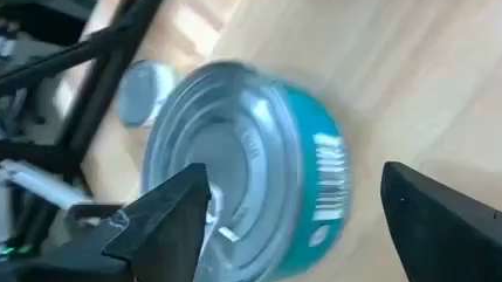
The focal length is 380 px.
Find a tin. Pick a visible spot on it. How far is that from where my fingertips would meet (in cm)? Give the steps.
Where the fingertips would meet: at (303, 183), depth ≈ 10.9 cm
Tin: at (241, 124), depth ≈ 13.9 cm
Forward = object depth - fingertip depth = 13.9 - 10.9 = 3.0 cm
Right of the fingertips ≈ -2.0 cm
Down from the fingertips ≈ -1.6 cm
Distance = sqrt(forward^2 + right^2 + down^2) = sqrt(3.0^2 + (-2.0)^2 + (-1.6)^2) = 3.9 cm
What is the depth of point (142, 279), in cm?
6.0
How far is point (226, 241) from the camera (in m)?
0.134
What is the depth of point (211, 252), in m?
0.137
